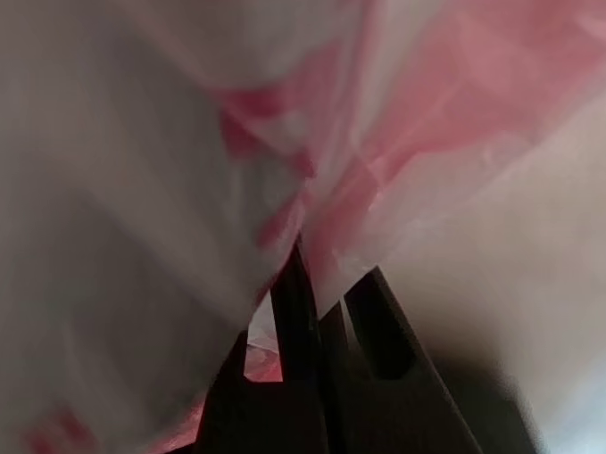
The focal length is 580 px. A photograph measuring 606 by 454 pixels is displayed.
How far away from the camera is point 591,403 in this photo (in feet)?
2.211

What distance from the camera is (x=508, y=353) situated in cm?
60.1

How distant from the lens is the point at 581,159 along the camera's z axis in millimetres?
424

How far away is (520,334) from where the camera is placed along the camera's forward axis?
577 millimetres

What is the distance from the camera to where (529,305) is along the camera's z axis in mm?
544

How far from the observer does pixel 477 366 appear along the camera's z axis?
1.992 feet

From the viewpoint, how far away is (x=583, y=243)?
0.488m

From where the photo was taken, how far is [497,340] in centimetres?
58.1
